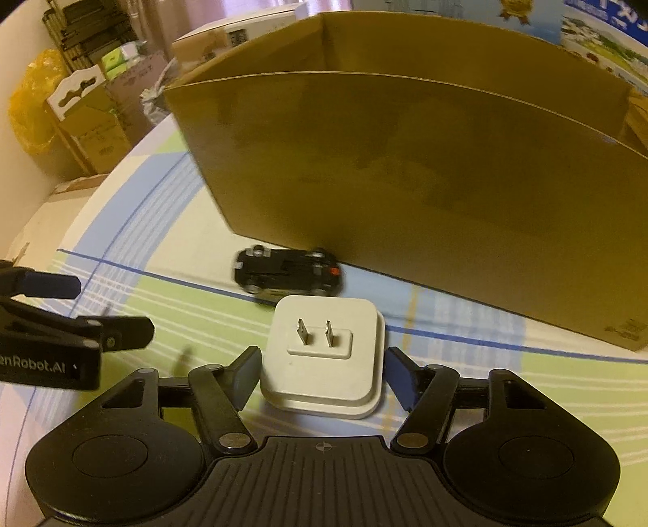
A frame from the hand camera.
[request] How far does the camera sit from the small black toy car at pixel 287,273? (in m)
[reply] Close to 0.180 metres.
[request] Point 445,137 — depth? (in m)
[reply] Close to 0.094 metres.
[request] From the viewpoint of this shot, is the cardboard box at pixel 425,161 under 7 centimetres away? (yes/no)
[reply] no
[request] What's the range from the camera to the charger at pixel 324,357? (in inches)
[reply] About 5.0 inches from the camera.
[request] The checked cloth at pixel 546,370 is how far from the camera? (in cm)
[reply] It's about 13.9 centimetres away.
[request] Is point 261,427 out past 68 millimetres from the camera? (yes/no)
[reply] yes
